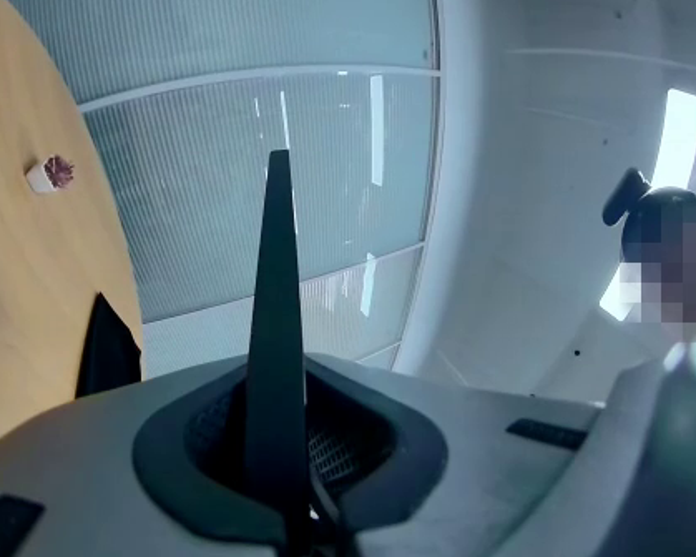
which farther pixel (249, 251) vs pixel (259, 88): pixel (249, 251)
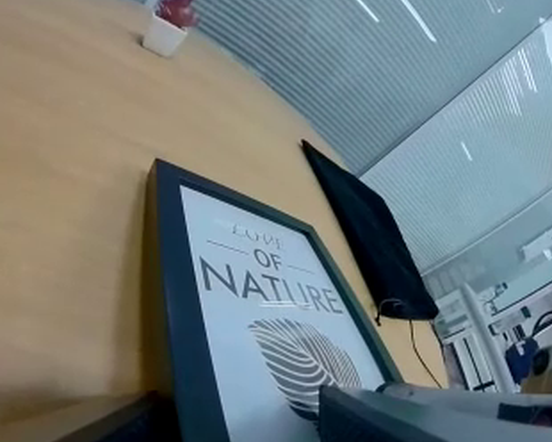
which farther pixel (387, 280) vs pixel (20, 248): pixel (387, 280)
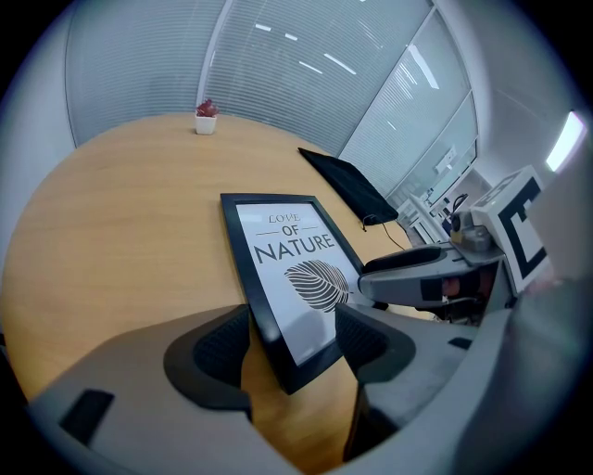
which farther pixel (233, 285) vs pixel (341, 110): pixel (341, 110)
